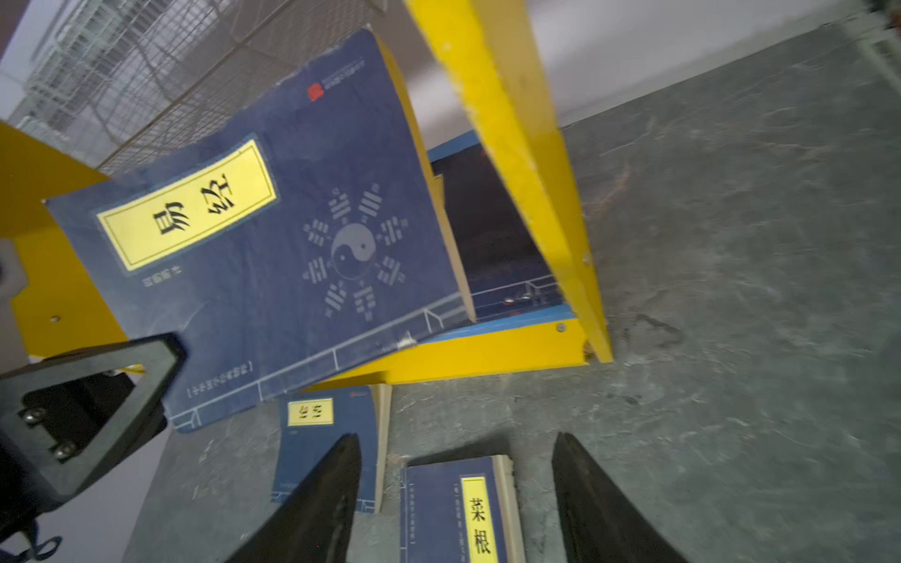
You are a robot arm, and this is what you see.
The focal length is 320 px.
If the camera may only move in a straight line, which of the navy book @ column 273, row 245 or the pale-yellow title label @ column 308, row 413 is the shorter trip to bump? The navy book
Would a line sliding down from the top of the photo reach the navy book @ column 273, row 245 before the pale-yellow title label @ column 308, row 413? Yes
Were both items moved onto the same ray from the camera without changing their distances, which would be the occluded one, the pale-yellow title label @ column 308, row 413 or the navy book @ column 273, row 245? The pale-yellow title label
